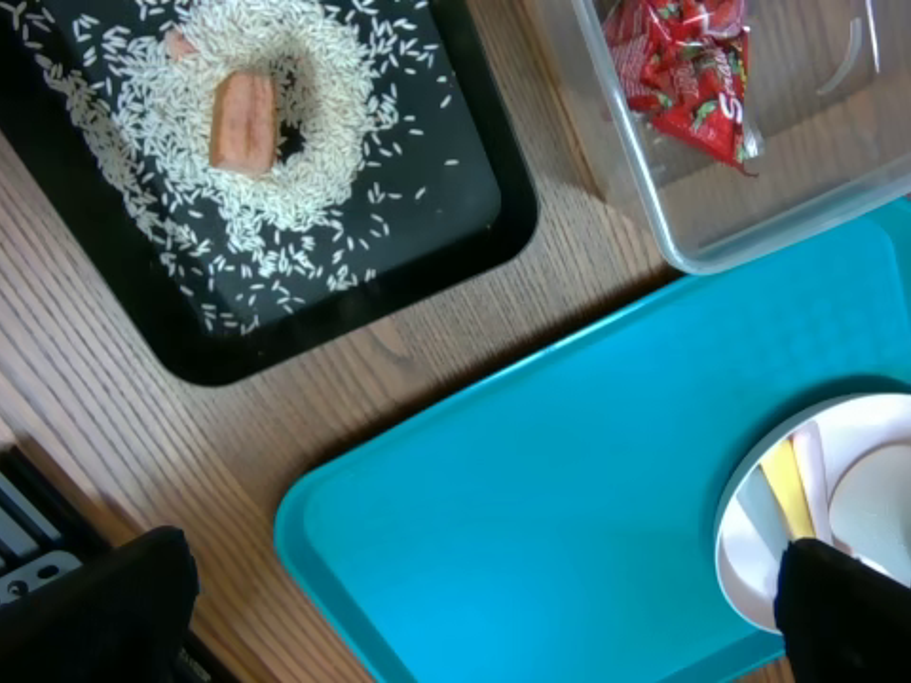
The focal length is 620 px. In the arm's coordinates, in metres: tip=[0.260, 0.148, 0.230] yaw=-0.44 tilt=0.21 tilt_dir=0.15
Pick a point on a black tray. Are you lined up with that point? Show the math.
Black tray: at (445, 249)
Going straight down, the gripper lands at: (407, 256)
Error right in the picture ~ 0.019 m
Error up in the picture ~ 0.004 m
Picture right, in the arm's axes = (cos(yaw), sin(yaw)) = (cos(-0.44), sin(-0.44)) = (0.905, -0.426)
Picture up, in the arm's axes = (-sin(yaw), cos(yaw)) = (0.426, 0.905)
Move = error right * picture right + error up * picture up = 0.019 * (0.905, -0.426) + 0.004 * (0.426, 0.905) = (0.019, -0.004) m
Goal = tip + move = (0.260, 0.148) + (0.019, -0.004) = (0.279, 0.144) m
Distance to move = sqrt(0.019**2 + (-0.004)**2) = 0.019 m
Lined up (within 0.02 m)? 0.019 < 0.02, so yes
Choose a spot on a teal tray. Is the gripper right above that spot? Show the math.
Teal tray: at (496, 541)
Going straight down, the gripper lands at: (407, 256)
Error right in the picture ~ 0.050 m
Error up in the picture ~ -0.181 m
Picture right, in the arm's axes = (cos(yaw), sin(yaw)) = (cos(-0.44), sin(-0.44)) = (0.905, -0.426)
Picture up, in the arm's axes = (-sin(yaw), cos(yaw)) = (0.426, 0.905)
Move = error right * picture right + error up * picture up = 0.050 * (0.905, -0.426) + (-0.181) * (0.426, 0.905) = (-0.032, -0.185) m
Goal = tip + move = (0.260, 0.148) + (-0.032, -0.185) = (0.228, -0.037) m
Distance to move = sqrt((-0.032)**2 + (-0.185)**2) = 0.188 m
Lined up (within 0.02 m)? 0.188 >= 0.02, so no
